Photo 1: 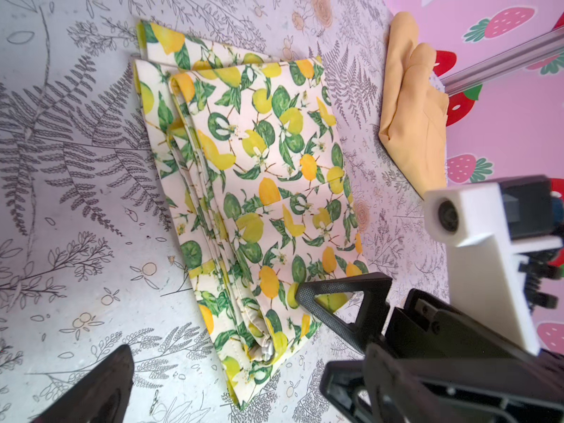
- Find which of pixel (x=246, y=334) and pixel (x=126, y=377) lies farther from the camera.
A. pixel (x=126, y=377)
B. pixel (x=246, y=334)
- B
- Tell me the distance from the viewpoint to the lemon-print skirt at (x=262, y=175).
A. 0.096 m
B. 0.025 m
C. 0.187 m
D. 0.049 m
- C
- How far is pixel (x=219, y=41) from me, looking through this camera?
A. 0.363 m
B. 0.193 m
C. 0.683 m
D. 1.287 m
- B
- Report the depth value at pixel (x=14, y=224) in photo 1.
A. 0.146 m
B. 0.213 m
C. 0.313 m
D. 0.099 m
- D
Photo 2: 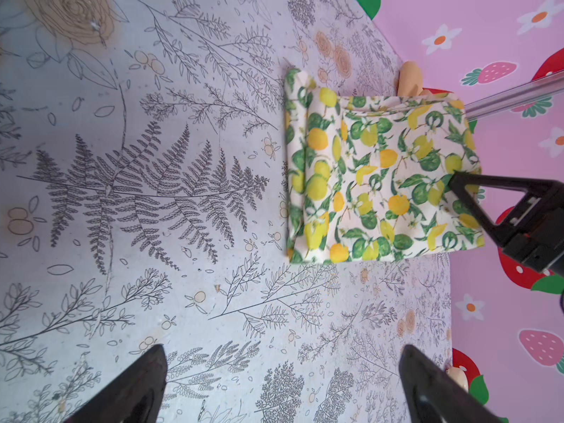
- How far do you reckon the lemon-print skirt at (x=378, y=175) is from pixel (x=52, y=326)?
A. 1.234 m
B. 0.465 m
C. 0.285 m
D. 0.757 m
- C
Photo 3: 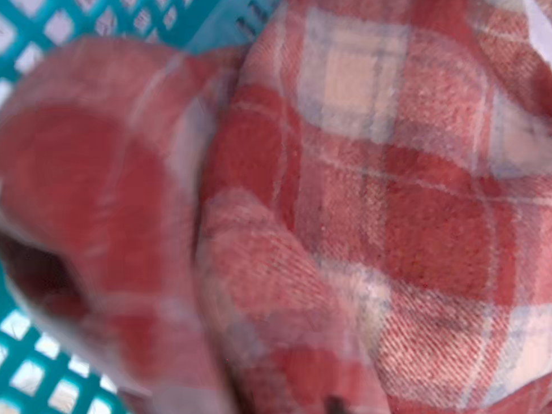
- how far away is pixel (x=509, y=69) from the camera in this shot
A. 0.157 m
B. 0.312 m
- A
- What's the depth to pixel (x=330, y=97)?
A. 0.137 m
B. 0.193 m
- A
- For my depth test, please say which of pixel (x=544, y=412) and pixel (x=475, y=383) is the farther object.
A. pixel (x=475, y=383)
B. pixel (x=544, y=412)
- B
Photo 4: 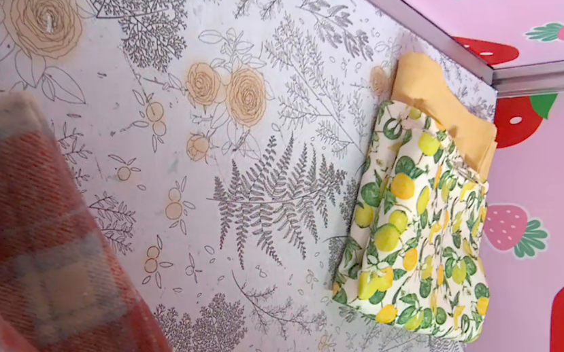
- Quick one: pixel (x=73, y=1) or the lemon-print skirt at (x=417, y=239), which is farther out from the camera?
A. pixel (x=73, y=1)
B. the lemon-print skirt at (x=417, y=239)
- B
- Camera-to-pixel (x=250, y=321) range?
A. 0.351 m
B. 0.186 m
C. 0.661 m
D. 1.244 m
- A
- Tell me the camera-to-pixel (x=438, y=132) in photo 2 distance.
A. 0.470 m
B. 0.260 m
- B
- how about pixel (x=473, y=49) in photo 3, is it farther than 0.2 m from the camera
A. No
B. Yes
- A
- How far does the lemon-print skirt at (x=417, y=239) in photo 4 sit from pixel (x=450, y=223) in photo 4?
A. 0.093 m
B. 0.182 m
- A
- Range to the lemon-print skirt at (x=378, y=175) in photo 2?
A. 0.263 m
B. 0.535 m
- A
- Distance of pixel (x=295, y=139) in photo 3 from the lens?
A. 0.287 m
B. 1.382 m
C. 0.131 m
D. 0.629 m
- C
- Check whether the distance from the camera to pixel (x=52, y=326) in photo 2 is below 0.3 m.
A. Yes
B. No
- A
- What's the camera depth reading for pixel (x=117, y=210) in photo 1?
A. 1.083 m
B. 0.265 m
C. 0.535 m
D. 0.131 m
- D
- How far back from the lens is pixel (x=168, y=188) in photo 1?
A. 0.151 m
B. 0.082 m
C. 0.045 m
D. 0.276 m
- A
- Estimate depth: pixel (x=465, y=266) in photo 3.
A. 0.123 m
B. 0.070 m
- A
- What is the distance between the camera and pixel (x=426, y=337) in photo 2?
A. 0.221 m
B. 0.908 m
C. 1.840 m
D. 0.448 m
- D
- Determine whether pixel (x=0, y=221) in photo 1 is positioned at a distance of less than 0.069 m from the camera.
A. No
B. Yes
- A
